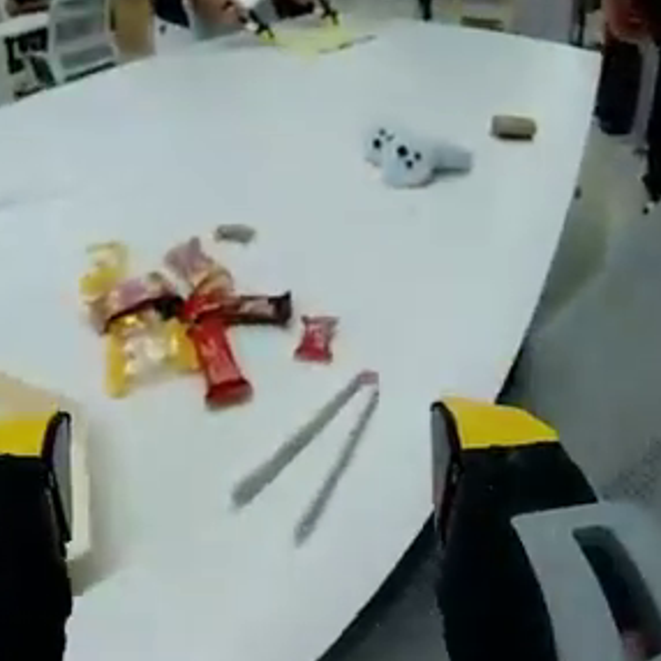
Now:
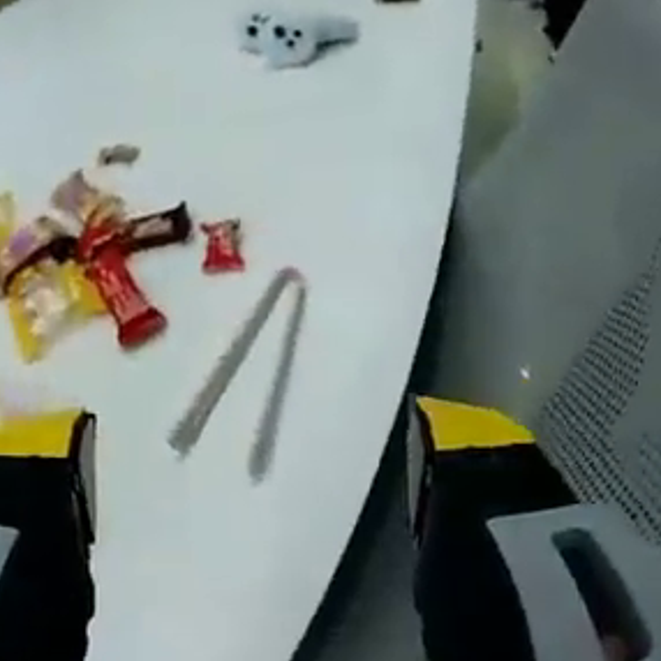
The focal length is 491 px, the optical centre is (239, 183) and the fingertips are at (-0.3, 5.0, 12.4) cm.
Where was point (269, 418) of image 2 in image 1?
[322, 494]
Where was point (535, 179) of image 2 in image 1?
[599, 332]
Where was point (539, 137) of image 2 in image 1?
[615, 290]
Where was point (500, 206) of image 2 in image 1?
[565, 350]
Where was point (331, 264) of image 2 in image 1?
[406, 374]
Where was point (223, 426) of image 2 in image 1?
[280, 492]
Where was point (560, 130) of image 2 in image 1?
[633, 288]
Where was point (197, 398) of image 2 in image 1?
[265, 464]
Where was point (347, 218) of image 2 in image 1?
[430, 337]
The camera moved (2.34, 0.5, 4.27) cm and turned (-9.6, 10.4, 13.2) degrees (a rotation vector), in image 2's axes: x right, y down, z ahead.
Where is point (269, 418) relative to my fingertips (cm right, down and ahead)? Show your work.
In image 1: (322, 494)
Lens distortion: too large to triangulate
Estimated depth ≈ 25.5 cm
Right of the camera ≈ 1.7 cm
Down from the camera ≈ 13.3 cm
From the fingertips = (right, down, depth) - fingertips = (1.7, 13.3, 25.5) - (-0.3, 5.0, 12.4) = (2.0, 8.3, 13.1) cm
Between the fingers? no
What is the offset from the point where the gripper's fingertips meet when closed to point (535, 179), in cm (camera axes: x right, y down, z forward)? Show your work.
In image 1: (599, 332)
Lens distortion: too large to triangulate
Estimated depth ≈ 27.1 cm
Right of the camera ≈ 18.7 cm
Down from the camera ≈ -0.3 cm
From the fingertips = (right, down, depth) - fingertips = (18.7, -0.3, 27.1) - (-0.3, 5.0, 12.4) = (19.0, -5.3, 14.7) cm
Between the fingers? no
